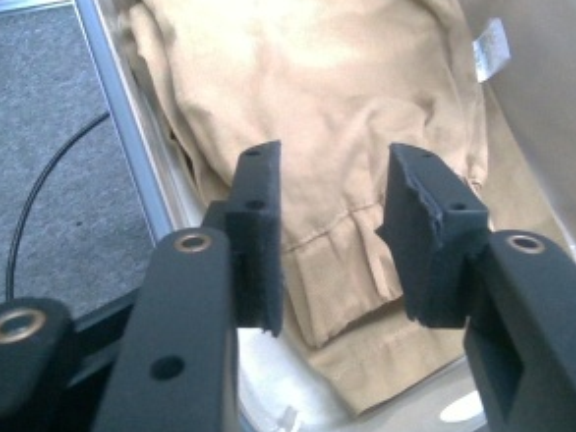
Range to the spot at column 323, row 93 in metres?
0.193 meters
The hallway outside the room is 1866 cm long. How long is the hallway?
1866 cm
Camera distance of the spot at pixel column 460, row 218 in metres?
0.076 meters
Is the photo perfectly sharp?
No, the image is slightly soft and grainy.
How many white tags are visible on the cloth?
There is one white tag.
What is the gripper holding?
The gripper's jaws are open and don't appear to be holding anything.
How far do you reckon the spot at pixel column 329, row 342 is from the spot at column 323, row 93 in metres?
0.109 meters
